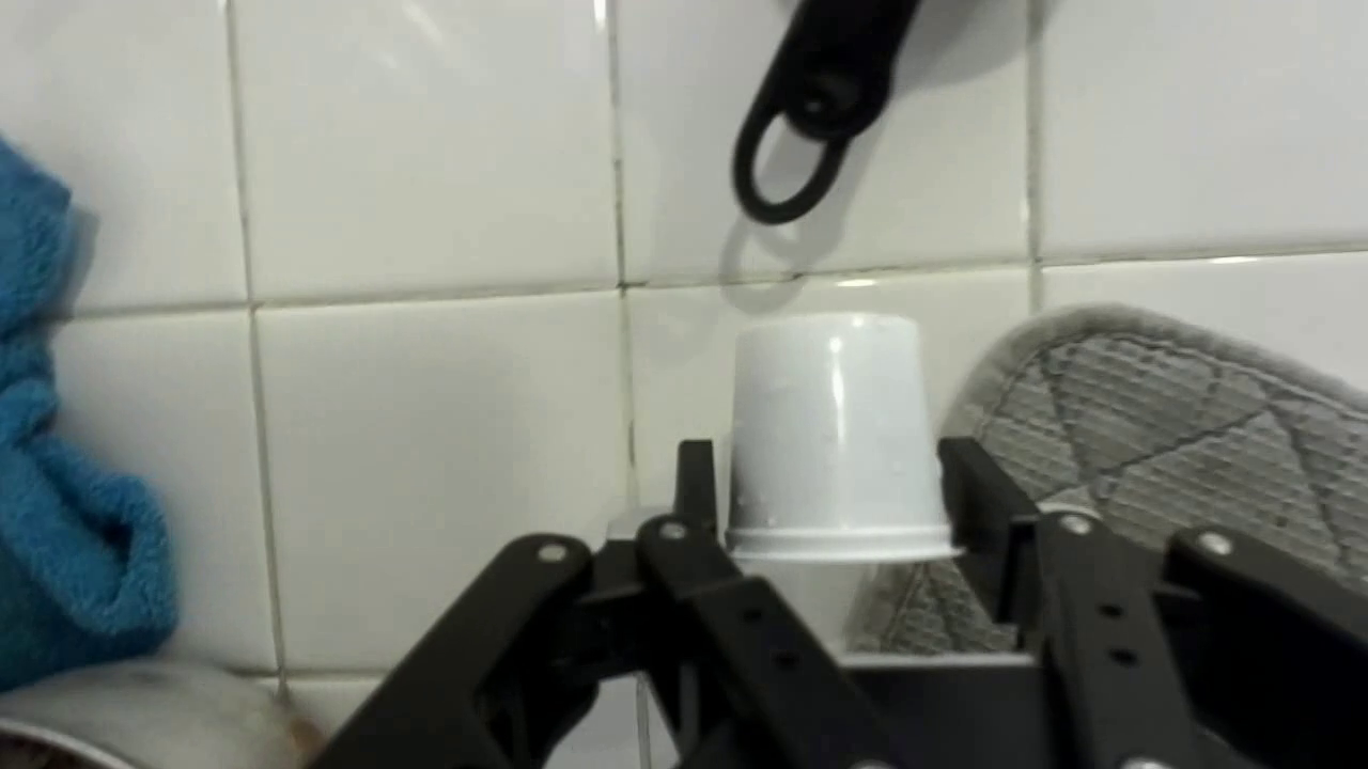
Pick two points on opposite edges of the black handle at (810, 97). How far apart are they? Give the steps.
Physical span ≈ 2.5 cm
Opposite edges: (765, 76), (869, 125)
Apparent span = √((869 - 765)² + (125 - 76)²) = 115 px
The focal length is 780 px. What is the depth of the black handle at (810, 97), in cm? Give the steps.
Distance from the camera = focal length × physical span / apparent span = 780 × 2.5 / 115 = 17.0 cm
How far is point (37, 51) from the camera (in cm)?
23.7
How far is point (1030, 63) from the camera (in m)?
0.206
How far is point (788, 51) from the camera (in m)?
0.166
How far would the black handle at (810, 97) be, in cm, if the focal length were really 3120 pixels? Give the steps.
Distance from the camera = focal length × physical span / apparent span = 3120 × 2.5 / 115 = 67.8 cm
